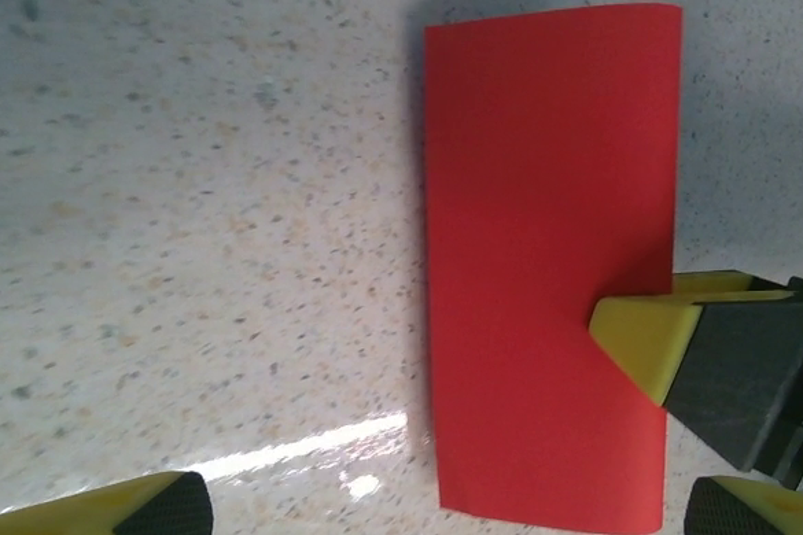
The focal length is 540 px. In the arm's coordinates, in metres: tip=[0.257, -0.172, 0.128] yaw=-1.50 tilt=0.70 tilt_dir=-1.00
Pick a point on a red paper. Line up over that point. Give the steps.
Red paper: at (553, 104)
Where the gripper would land: (248, 358)
Offset right in the image ≈ 0.094 m
Offset up in the image ≈ 0.088 m
Image right, in the arm's axes = (cos(yaw), sin(yaw)) = (cos(-1.50), sin(-1.50)) = (0.071, -0.997)
Image up, in the arm's axes = (-sin(yaw), cos(yaw)) = (0.997, 0.071)
Move = offset right · image right + offset up · image up = 0.094 · (0.071, -0.997) + 0.088 · (0.997, 0.071) = (0.094, -0.087) m
Target = tip + move = (0.257, -0.172) + (0.094, -0.087) = (0.351, -0.259) m
Length of the move = √(0.094² + (-0.087)²) = 0.128 m
Lined up before the move (within 0.02 m)? 0.128 ≥ 0.02, so no
